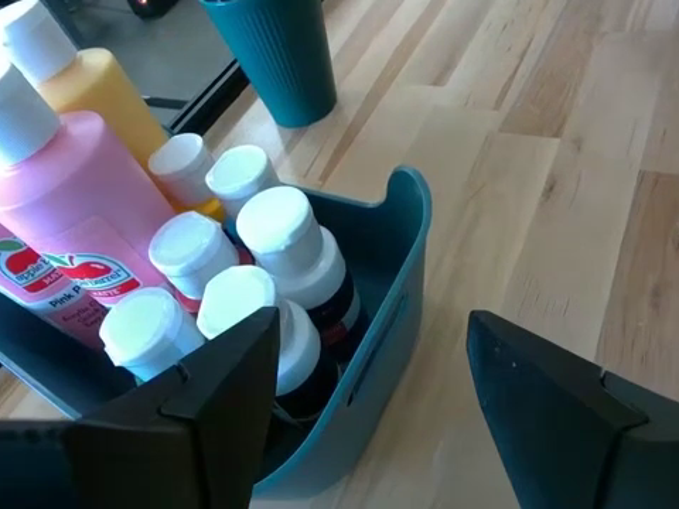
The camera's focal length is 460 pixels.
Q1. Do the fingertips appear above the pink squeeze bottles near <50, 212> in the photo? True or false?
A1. False.

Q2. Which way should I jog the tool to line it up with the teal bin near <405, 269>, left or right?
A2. Right.

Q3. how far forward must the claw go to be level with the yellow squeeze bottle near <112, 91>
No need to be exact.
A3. 11 centimetres.

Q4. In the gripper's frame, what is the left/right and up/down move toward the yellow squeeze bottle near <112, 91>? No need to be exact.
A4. Left by 10 centimetres and up by 6 centimetres.

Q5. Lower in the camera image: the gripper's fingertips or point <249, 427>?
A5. Point <249, 427>.

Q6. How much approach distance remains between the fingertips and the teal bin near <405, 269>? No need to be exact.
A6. 5 centimetres.

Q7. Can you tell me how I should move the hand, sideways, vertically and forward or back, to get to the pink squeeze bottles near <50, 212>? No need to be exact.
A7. Left by 10 centimetres, up by 2 centimetres and forward by 5 centimetres.

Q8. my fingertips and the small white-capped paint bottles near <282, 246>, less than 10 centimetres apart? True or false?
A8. True.

